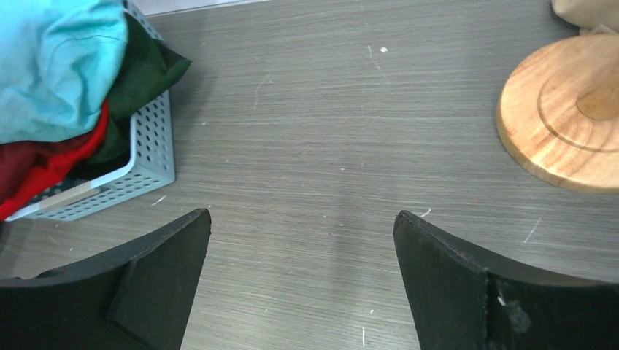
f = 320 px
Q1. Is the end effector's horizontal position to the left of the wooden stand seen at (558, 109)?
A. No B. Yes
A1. B

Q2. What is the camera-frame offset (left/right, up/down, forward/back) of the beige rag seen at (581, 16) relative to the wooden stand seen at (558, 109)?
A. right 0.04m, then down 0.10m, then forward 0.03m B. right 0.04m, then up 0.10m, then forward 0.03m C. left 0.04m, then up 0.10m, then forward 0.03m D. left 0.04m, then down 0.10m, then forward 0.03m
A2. B

